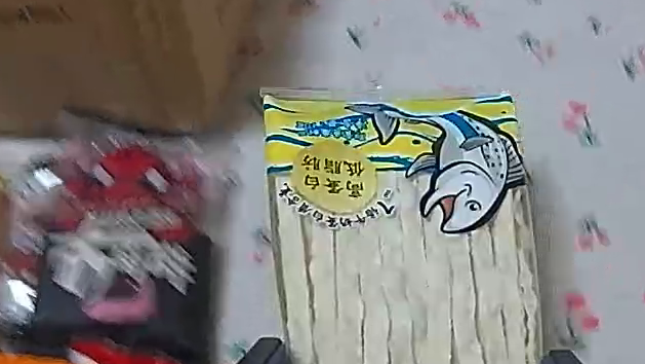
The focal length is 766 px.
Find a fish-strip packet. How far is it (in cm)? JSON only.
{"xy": [406, 290], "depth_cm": 15.1}
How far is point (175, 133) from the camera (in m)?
0.250
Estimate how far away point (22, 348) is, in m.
0.192
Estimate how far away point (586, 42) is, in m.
0.289
